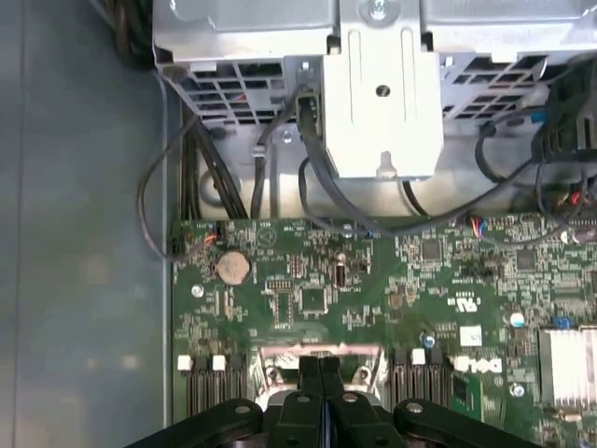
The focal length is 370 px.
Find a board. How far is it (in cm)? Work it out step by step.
Pixel: (369, 299)
Edges: (173, 314), (540, 337)
Size in the image = √((540 - 173)² + (337 - 314)²) = 368 px
True size ≈ 22.7 cm
Depth = focal length · true size / size in the image = 370 · 22.7 / 368 = 22.8 cm
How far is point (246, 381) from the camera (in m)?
0.227
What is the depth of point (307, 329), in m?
0.228
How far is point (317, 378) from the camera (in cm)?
13.5
